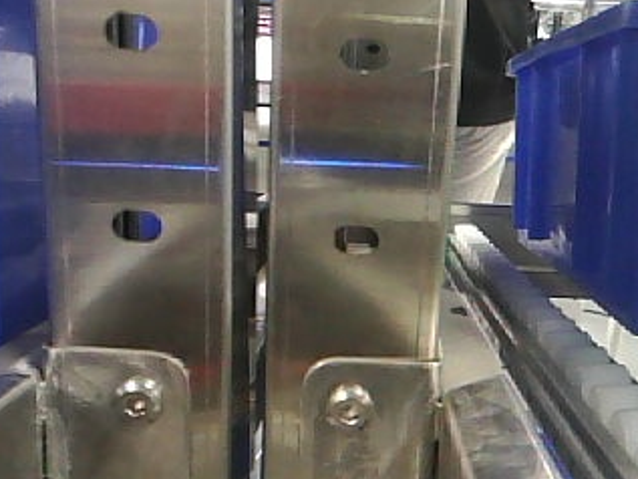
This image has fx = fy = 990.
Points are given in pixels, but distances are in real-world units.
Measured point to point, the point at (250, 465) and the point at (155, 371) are 1.6 in apart.
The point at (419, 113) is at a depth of 10.0 in.
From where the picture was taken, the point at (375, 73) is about 9.9 in away.
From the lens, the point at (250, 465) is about 11.1 in away.
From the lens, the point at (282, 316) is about 10.7 in away.
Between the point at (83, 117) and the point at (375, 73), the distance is 2.9 in.
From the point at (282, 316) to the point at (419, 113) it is 2.6 in.
